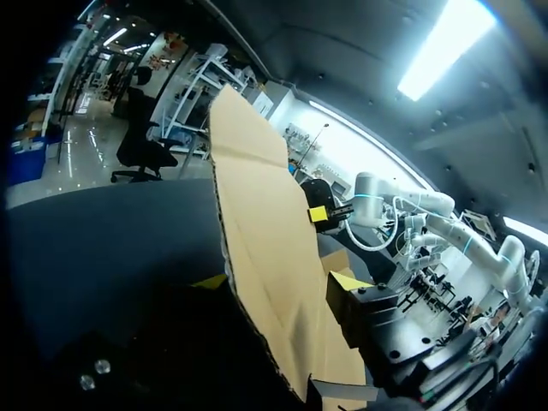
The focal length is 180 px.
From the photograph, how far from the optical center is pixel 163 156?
1252 millimetres

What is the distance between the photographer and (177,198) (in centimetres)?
37.0

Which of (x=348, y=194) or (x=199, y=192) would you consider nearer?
(x=199, y=192)

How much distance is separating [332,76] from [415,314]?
544.4cm

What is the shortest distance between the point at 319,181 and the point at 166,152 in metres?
1.48

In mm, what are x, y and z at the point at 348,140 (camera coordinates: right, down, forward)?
(1759, -1879, 4309)

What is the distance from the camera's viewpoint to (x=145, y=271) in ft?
0.59

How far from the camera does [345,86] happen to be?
347.7 centimetres

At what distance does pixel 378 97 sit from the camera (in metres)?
3.01

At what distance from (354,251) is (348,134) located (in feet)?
13.38

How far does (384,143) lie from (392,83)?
1.77m

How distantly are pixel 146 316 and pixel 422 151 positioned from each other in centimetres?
542.0

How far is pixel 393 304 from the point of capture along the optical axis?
6.5 cm

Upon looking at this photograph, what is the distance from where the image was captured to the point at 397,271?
1.66m

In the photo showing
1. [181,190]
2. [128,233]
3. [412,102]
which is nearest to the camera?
[128,233]

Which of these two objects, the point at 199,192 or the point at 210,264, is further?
the point at 199,192

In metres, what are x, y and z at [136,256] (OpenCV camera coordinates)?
(-0.203, 0.063, 0.186)

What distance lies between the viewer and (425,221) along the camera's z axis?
1141 millimetres

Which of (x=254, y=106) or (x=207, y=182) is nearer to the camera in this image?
(x=207, y=182)

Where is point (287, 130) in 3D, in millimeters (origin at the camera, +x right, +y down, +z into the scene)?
(150, -2228, 4614)

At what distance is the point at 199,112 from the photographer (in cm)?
245.7

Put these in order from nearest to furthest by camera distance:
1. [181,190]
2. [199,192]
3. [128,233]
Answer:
[128,233]
[181,190]
[199,192]

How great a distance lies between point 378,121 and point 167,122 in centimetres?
459.3
